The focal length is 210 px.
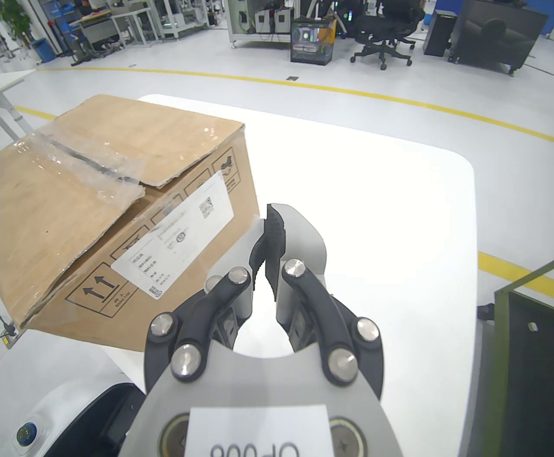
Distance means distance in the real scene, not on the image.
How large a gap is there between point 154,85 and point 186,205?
3013mm

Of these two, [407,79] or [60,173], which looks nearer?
[60,173]

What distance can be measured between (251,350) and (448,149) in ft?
5.934

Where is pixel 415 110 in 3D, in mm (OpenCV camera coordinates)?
(1243, -951, 1667)

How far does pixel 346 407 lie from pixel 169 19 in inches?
213.38

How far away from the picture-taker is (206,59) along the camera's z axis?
2.785 m

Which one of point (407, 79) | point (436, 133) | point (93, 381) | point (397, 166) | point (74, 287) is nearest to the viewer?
point (74, 287)

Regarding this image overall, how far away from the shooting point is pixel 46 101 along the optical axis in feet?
8.283

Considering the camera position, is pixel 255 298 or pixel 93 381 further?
pixel 93 381

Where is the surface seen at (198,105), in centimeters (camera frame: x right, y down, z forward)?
(-22.0, -36.1, 63.1)

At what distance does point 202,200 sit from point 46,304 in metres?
0.137

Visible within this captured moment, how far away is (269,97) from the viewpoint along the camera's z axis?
1.967m

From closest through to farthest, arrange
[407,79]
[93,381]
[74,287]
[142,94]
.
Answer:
1. [74,287]
2. [93,381]
3. [407,79]
4. [142,94]

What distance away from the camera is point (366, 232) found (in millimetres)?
319

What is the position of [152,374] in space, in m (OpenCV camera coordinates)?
(-0.035, 0.046, 0.061)

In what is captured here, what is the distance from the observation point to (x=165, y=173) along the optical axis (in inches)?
6.93

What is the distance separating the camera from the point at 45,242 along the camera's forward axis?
146 mm

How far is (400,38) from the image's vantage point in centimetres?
219.4

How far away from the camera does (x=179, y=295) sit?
9.31 inches

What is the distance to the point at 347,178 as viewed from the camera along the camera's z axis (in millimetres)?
390

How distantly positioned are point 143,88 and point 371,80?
2.579m

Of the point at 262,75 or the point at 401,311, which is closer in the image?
the point at 401,311

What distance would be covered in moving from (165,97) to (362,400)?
0.883m
